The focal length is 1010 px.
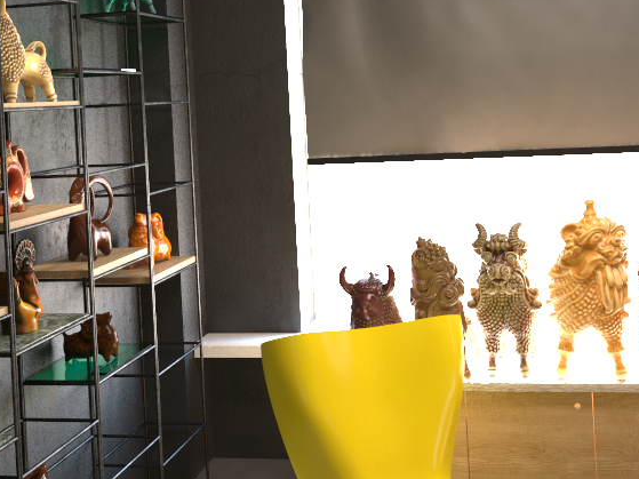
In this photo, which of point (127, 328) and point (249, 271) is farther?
point (249, 271)

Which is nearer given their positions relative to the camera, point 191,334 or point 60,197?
point 60,197

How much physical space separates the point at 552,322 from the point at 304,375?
1.77 meters

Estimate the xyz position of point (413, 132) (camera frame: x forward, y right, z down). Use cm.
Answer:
(435, 41, -46)

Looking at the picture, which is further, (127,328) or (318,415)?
(127,328)

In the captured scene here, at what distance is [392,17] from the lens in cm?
427

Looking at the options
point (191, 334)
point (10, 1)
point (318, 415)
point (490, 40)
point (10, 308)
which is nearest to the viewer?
point (10, 308)

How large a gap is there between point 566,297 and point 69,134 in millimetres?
1896

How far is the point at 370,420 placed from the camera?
10.4 ft

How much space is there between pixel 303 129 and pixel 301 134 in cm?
5

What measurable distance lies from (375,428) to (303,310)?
1501mm

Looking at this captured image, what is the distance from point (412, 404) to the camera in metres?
3.19

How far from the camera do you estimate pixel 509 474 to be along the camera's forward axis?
384 centimetres

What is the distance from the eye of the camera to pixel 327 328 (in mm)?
4628

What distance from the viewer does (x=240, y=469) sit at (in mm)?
4590

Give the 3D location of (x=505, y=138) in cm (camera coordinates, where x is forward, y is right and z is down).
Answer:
(426, 79, -42)

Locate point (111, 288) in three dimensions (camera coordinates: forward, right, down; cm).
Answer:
(410, -83, 19)

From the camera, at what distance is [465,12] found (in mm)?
4195

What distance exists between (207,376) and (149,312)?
46cm

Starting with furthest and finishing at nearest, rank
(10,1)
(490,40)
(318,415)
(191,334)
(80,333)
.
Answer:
1. (191,334)
2. (490,40)
3. (80,333)
4. (10,1)
5. (318,415)

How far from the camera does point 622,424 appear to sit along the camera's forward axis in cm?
372

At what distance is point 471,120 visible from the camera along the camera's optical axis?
167 inches

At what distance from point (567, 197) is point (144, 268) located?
1877 mm
